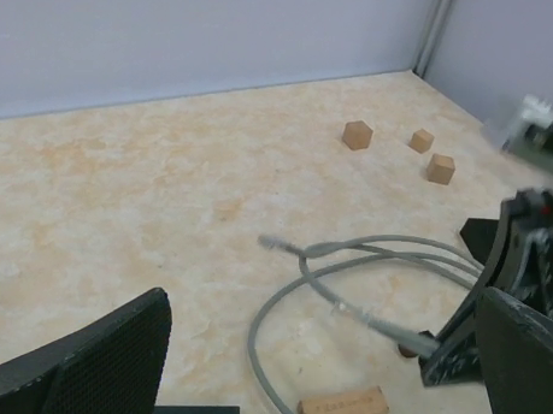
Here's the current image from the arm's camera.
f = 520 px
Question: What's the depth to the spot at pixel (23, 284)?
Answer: About 49.2 cm

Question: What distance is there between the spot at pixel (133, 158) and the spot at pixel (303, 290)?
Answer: About 28.1 cm

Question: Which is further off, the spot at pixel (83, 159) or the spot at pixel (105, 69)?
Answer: The spot at pixel (105, 69)

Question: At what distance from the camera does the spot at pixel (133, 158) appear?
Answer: About 66.5 cm

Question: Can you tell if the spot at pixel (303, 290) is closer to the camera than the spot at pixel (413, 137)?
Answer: Yes

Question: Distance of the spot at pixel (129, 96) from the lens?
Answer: About 79.5 cm

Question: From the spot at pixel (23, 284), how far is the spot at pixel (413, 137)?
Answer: About 56.9 cm

